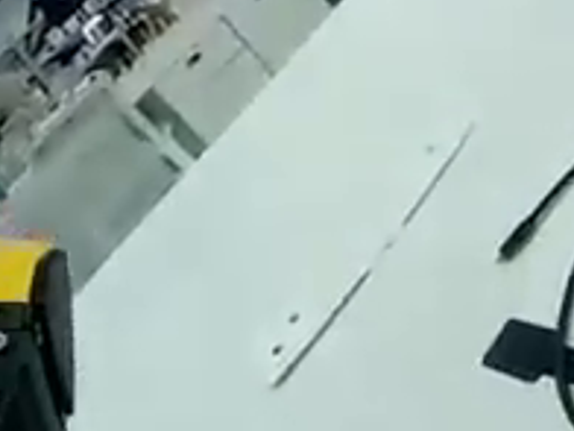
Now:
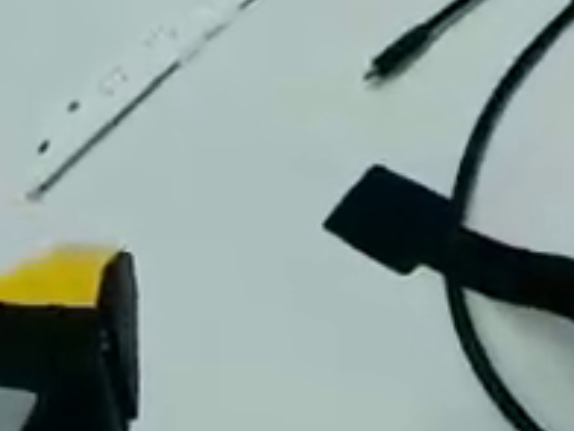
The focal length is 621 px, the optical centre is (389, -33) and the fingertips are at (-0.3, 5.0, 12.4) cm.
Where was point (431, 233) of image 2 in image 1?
[547, 353]
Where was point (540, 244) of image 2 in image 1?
out of view
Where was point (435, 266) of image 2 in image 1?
[550, 373]
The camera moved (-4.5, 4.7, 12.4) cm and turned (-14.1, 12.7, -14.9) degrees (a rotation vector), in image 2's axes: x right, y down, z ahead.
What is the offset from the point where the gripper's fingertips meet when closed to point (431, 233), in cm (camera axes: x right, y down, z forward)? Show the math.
Same point in image 1: (547, 353)
Lens distortion: too large to triangulate
Estimated depth ≈ 21.0 cm
Right of the camera ≈ 1.6 cm
Down from the camera ≈ 9.6 cm
Offset = (right, down, depth) - fingertips = (1.6, 9.6, 21.0) - (-0.3, 5.0, 12.4) = (1.9, 4.6, 8.6) cm
Between the fingers? no
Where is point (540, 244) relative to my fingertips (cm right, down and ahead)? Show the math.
Same point in image 1: out of view, so can't triangulate
Estimated depth ≈ 19.2 cm
Right of the camera ≈ 5.1 cm
Down from the camera ≈ 9.4 cm
Offset = (right, down, depth) - fingertips = (5.1, 9.4, 19.2) - (-0.3, 5.0, 12.4) = (5.4, 4.4, 6.8) cm
Between the fingers? no
